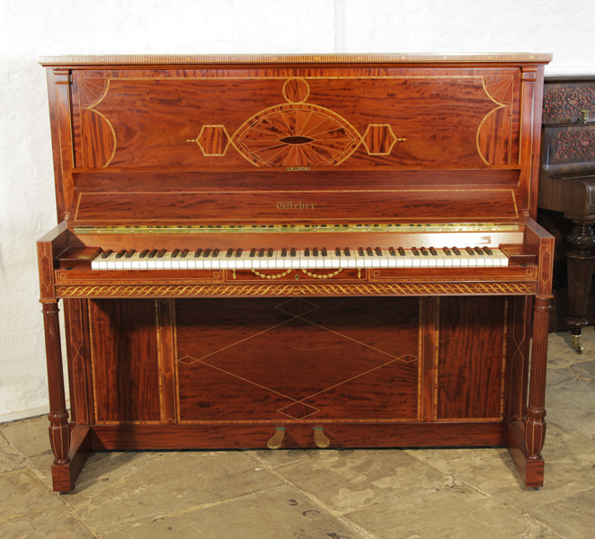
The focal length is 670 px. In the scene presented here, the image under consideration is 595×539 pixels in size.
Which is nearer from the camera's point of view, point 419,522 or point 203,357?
point 419,522

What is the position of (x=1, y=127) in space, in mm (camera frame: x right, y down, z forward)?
(-1318, -634, 3002)

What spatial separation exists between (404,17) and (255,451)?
2.46 meters

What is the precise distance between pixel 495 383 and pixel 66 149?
198cm

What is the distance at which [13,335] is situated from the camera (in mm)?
3203

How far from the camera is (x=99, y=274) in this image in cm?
239

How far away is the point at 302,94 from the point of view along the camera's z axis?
103 inches

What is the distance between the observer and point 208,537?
7.54 ft

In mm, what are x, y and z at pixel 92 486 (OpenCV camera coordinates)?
(-805, 851, 2643)

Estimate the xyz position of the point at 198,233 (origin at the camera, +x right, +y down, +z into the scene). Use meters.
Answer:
(-0.38, -0.14, 2.58)

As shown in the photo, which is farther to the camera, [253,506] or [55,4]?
[55,4]

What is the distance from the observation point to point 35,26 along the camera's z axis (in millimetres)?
2984

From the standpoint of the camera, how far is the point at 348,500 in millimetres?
2506

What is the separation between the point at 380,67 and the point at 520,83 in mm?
545

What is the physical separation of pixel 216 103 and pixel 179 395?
1207 mm

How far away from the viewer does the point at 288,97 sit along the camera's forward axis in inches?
103

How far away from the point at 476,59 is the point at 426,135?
33cm

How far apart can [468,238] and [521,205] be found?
252 mm

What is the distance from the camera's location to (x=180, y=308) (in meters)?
2.74

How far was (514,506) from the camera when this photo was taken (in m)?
2.45
